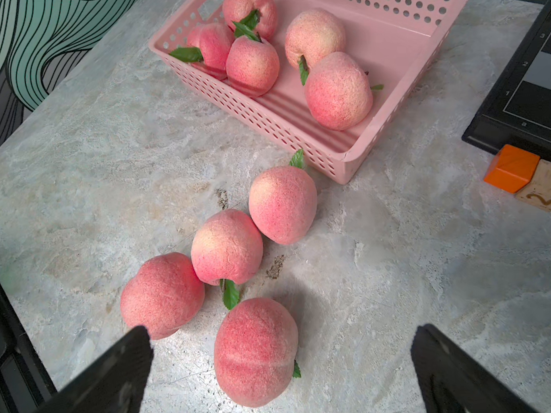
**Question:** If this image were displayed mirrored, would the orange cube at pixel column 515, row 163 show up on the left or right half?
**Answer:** left

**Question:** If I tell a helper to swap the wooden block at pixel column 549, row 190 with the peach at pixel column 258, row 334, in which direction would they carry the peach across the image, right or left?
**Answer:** right

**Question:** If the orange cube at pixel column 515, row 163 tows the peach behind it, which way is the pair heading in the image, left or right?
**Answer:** right

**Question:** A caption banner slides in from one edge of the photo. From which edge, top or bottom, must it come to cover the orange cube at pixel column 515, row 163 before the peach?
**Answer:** top

